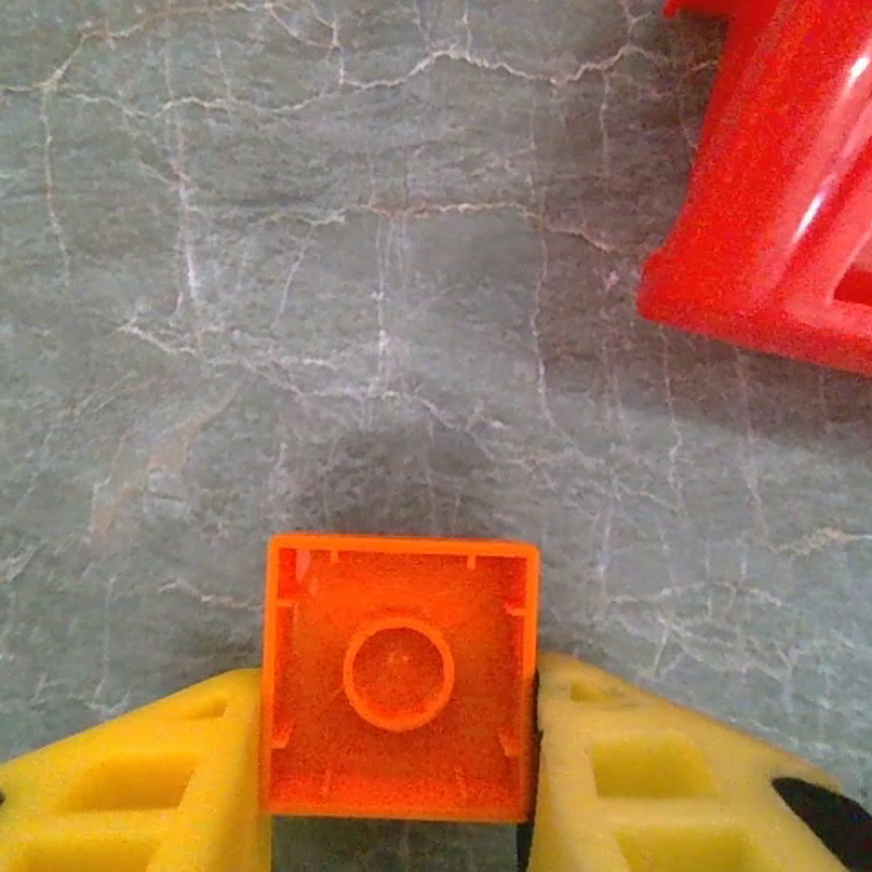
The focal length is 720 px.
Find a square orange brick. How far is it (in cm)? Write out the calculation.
Pixel: (398, 676)
Edge pixels: (264, 673), (533, 683)
Size in the image = sqrt((533 - 264)^2 + (683 - 673)^2) = 269 px
Physical size: about 3.1 cm
Distance = focal length * physical size / size in the image = 720 * 3.1 / 269 = 8.3 cm
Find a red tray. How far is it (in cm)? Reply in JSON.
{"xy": [814, 237], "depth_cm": 6.3}
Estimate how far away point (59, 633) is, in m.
0.10
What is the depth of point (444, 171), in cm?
10.3
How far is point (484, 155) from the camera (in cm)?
10.4
